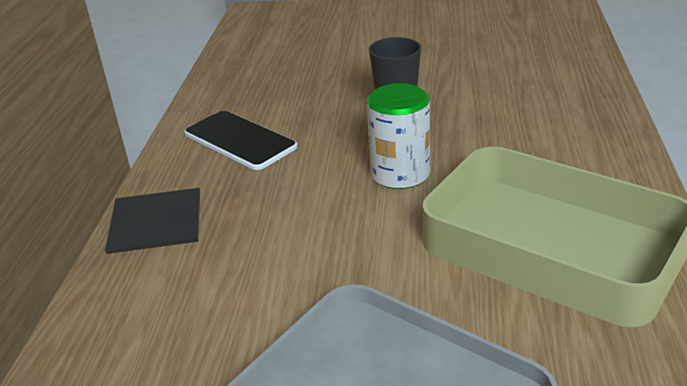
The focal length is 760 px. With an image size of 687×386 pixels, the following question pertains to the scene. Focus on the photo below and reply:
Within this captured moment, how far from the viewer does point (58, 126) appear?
143.6 centimetres

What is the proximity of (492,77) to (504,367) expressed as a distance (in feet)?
1.921

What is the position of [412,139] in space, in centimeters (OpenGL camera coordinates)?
(8.1, 6.2, -88.5)

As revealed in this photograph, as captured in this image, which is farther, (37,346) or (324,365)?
(37,346)

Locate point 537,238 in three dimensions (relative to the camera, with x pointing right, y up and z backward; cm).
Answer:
(21.1, -5.0, -82.6)

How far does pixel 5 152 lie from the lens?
1.260 m

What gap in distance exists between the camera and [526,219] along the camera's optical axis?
33.69 inches

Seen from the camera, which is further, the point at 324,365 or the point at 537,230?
the point at 537,230

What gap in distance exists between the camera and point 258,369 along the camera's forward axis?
0.684 m

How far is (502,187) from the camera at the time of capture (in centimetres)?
91.1

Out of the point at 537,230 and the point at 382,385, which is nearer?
the point at 382,385

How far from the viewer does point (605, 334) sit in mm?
709

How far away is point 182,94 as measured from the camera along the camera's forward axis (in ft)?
3.867

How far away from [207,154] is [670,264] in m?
0.595

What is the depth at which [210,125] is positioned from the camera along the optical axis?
42.30 inches

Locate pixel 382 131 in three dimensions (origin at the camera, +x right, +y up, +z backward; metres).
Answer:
(0.045, 0.072, -0.883)

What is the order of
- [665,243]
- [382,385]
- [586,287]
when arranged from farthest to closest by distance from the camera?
[665,243], [586,287], [382,385]

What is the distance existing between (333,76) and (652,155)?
0.490 metres

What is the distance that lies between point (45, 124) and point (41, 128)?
0.016 metres

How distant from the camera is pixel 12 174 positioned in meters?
1.280

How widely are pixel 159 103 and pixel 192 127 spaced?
5.823 ft

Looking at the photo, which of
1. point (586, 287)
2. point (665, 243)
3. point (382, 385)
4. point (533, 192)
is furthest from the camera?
point (533, 192)

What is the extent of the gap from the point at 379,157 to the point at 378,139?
25 mm
